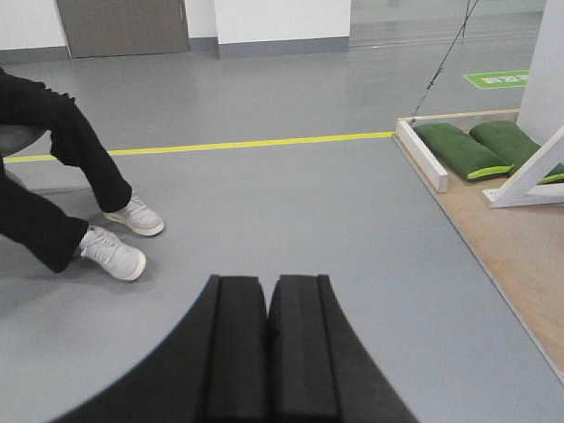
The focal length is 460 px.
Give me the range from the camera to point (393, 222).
Around 1.6m.

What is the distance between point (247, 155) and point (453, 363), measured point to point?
Around 1.3m.

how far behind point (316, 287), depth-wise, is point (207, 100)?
Approximately 2.5m.

